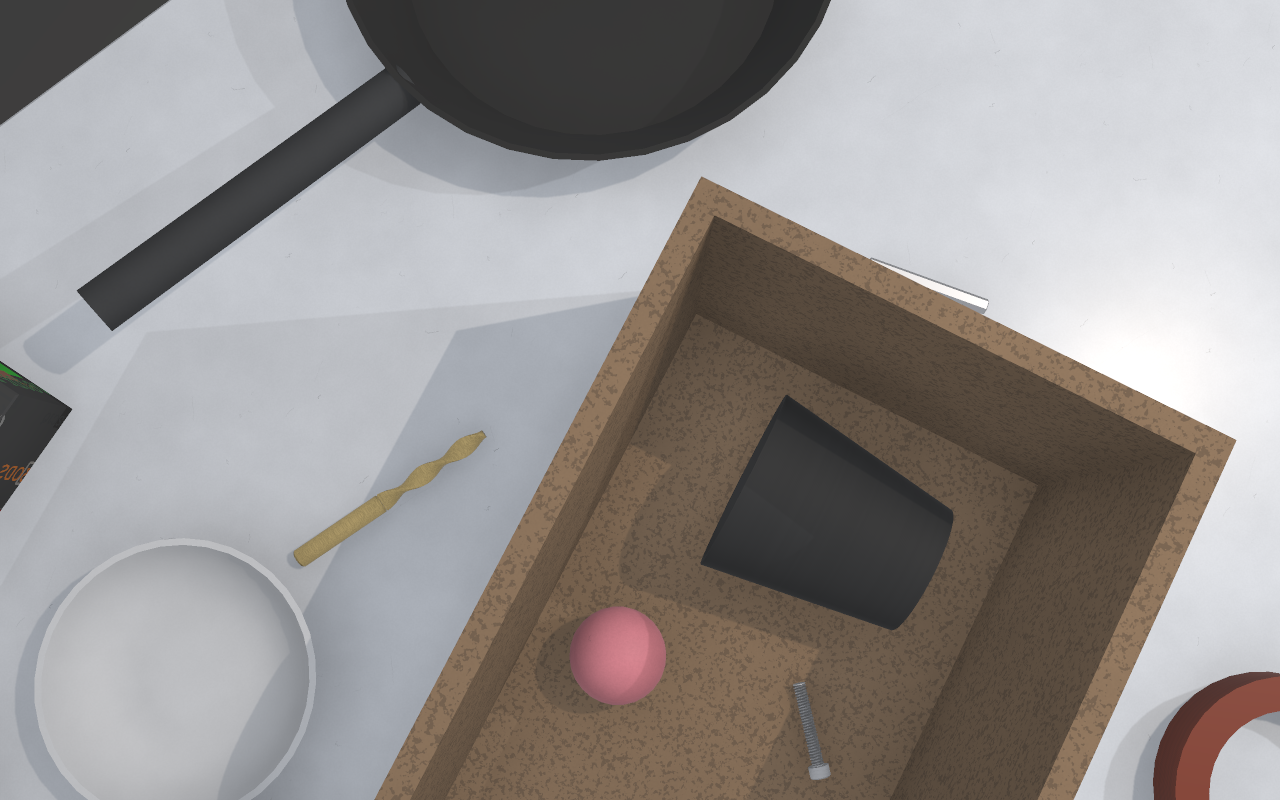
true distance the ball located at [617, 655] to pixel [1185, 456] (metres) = 0.24
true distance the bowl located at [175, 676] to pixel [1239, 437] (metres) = 0.51
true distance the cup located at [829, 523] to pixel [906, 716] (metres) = 0.12
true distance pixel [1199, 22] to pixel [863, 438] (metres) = 0.27
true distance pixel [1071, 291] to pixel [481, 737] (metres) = 0.35
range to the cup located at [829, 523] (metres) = 0.50
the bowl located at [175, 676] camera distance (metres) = 0.56
